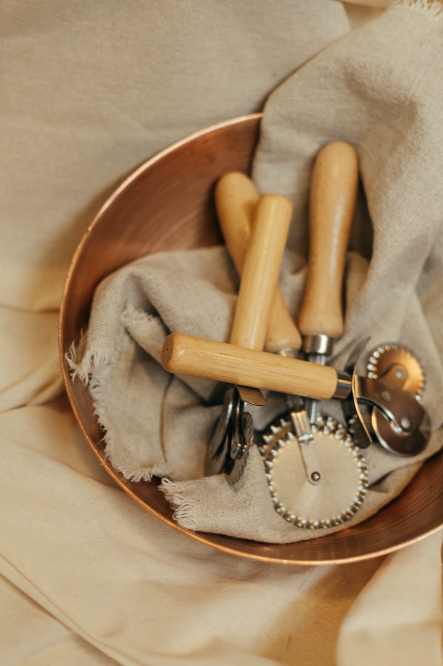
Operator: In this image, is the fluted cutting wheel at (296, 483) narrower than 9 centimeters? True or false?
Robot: true
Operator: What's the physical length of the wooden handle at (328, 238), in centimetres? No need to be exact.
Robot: 10
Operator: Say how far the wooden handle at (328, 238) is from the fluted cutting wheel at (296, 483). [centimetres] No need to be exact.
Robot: 12
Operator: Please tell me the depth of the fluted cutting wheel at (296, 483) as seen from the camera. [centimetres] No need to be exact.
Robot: 37
